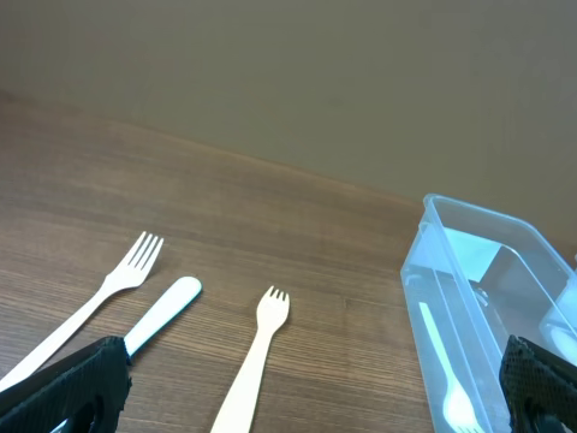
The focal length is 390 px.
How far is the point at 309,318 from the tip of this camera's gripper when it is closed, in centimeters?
26.4

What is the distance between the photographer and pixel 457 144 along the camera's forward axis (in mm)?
586

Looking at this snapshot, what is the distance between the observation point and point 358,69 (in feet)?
1.79

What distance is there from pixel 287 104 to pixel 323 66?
0.244ft

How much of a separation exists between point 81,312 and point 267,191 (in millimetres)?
286

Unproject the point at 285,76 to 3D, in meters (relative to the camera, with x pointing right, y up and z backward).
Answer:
(-0.003, 0.200, -0.560)

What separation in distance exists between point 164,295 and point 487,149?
20.23 inches

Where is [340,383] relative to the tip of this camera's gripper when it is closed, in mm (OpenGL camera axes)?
(35, -95, -205)

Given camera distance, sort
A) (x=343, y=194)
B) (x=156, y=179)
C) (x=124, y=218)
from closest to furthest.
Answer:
(x=124, y=218), (x=156, y=179), (x=343, y=194)

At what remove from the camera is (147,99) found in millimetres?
593

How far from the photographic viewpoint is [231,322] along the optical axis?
32.5cm

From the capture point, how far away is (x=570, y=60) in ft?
1.68

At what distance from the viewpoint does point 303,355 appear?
0.31m

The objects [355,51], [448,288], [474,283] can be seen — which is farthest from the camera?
[355,51]

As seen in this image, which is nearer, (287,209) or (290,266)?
(290,266)

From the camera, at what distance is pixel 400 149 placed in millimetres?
599

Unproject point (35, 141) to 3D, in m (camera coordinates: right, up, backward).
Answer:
(-0.307, 0.092, -0.495)

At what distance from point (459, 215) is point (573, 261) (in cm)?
35.5

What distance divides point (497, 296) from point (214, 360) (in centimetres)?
33.1

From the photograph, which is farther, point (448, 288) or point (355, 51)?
point (355, 51)

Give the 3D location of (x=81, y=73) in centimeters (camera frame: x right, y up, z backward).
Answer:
(-29.8, 20.5, -58.2)

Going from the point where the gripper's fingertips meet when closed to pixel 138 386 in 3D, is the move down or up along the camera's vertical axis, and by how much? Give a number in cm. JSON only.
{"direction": "down", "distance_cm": 7.7}

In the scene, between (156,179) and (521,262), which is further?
(156,179)

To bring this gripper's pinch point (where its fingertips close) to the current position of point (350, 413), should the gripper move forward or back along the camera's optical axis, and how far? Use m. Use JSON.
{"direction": "forward", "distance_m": 0.185}

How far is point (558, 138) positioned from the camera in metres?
0.56

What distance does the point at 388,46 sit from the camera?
52.6 centimetres

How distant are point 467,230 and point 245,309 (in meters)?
0.25
